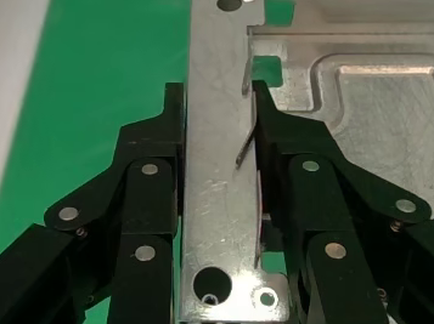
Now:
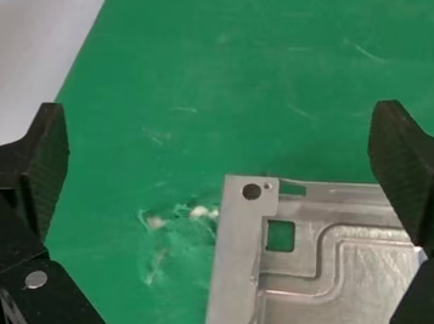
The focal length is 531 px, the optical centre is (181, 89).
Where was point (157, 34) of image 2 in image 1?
out of view
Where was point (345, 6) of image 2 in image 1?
out of view
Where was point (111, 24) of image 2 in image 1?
out of view
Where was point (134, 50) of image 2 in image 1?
out of view
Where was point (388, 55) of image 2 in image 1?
out of view
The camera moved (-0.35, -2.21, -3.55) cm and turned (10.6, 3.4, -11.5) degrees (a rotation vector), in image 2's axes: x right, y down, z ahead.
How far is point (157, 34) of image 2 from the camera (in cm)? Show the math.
Same point in image 1: out of view, so can't triangulate
Depth by eye: about 35.8 cm
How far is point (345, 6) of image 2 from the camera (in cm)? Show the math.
Same point in image 1: out of view, so can't triangulate
Depth by eye: about 33.8 cm
